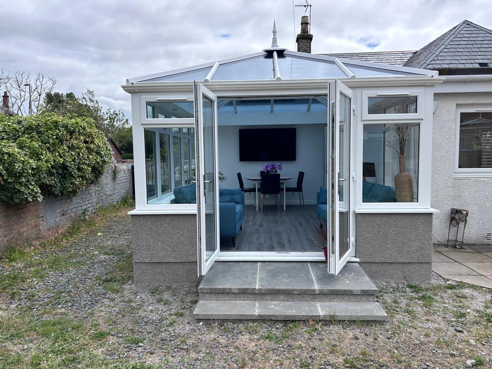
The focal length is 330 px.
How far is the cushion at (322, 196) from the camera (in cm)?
591.0
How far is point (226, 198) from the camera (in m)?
5.508
